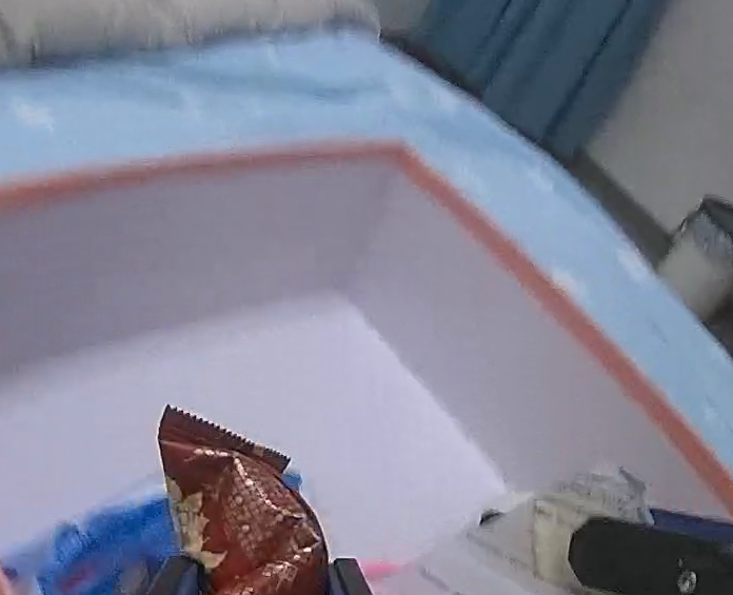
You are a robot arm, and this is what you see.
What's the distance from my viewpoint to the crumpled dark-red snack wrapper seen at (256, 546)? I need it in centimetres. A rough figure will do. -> That's 14 centimetres.
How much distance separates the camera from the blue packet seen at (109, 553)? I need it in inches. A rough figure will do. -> That's 10 inches.
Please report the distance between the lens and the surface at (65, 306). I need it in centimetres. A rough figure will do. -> Approximately 36 centimetres.
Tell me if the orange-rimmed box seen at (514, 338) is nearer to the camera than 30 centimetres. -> no
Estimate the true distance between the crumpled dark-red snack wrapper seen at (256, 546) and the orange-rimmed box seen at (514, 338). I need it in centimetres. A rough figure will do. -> The distance is about 30 centimetres.
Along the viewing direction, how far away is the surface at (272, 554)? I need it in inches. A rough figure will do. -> It's about 5 inches away.
